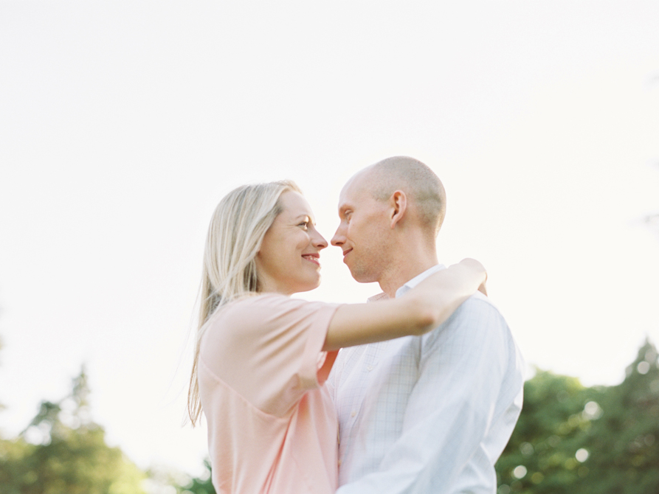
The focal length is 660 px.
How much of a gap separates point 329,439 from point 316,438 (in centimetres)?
14

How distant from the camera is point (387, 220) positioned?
4.22 meters

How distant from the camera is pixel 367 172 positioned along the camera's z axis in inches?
175

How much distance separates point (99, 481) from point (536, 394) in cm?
3300

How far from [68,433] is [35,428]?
7.84ft

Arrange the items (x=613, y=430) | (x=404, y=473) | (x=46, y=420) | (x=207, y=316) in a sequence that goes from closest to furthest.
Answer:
(x=404, y=473) → (x=207, y=316) → (x=613, y=430) → (x=46, y=420)

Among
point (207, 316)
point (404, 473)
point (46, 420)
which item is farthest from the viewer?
point (46, 420)

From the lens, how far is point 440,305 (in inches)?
120

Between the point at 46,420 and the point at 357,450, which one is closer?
the point at 357,450

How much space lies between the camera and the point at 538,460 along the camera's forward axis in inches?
1403

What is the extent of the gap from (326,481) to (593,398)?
35.2 m

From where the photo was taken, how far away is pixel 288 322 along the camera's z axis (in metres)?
3.10

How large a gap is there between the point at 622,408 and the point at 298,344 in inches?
1249

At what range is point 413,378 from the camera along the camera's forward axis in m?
3.39

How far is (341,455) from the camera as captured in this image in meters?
3.39

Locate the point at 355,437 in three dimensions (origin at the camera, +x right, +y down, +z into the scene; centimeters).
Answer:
(13, 96, 336)

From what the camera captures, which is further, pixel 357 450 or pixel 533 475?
pixel 533 475

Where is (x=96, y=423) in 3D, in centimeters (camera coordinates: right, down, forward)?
(-1827, 1385, 5208)

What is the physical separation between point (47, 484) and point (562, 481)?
35413 mm

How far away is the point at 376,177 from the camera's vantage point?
14.4 feet

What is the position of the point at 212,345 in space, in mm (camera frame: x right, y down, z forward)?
(-581, 488, 3291)

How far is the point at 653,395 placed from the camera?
30.0 metres

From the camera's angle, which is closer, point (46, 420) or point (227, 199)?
point (227, 199)
